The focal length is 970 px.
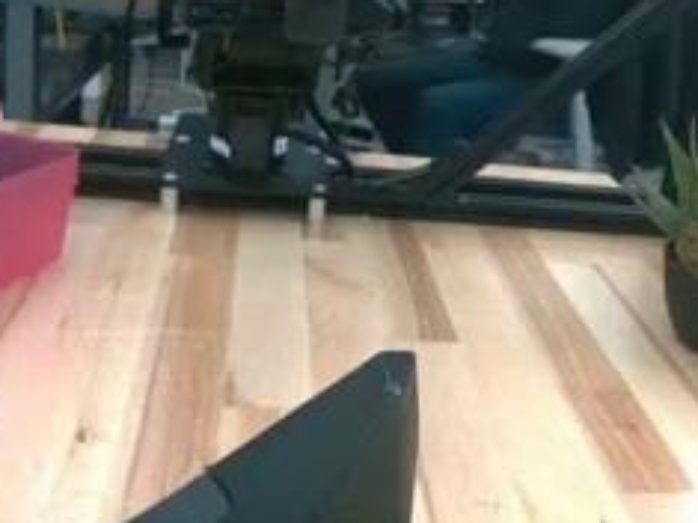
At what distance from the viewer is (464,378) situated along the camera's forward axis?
0.529m

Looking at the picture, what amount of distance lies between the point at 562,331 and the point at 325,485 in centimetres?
54.1

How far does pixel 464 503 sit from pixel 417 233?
0.338 meters

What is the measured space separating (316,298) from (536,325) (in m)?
0.139

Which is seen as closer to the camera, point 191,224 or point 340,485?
point 340,485

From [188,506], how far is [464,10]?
1.921ft

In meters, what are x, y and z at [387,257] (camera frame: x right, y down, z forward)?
(0.030, -0.003, 0.692)

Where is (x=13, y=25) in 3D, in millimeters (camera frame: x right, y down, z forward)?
(-652, -472, 2045)

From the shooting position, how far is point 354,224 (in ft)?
2.445

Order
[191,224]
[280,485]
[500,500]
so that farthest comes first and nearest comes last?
[191,224]
[500,500]
[280,485]

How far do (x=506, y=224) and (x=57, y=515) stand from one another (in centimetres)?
46.2

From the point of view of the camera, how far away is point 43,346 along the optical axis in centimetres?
53.1

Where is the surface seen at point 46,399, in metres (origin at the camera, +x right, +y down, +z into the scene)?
(-0.137, 0.063, 0.482)

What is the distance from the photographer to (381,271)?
661 millimetres

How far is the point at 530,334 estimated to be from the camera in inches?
23.20

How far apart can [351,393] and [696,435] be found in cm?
44.4

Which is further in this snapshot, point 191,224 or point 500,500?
point 191,224

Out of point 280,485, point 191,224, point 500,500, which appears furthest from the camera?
point 191,224

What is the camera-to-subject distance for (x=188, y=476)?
17.02 inches

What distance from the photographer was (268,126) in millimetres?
737

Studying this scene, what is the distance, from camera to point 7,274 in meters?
0.588

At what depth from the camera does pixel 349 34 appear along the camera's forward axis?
0.548 metres

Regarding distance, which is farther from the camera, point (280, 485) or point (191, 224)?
point (191, 224)
